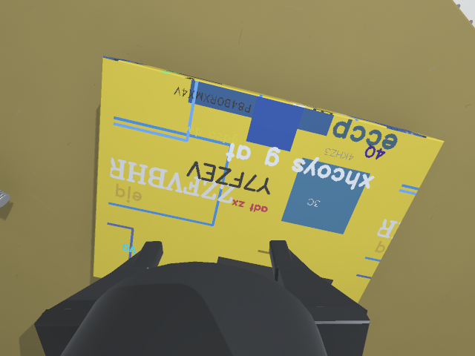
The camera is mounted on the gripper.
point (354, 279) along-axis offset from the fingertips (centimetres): 5
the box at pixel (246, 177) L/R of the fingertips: right
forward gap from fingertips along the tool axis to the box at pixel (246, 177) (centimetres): 5
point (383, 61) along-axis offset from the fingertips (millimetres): 75
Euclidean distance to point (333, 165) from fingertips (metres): 0.09
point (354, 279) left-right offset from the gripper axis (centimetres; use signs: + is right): 10
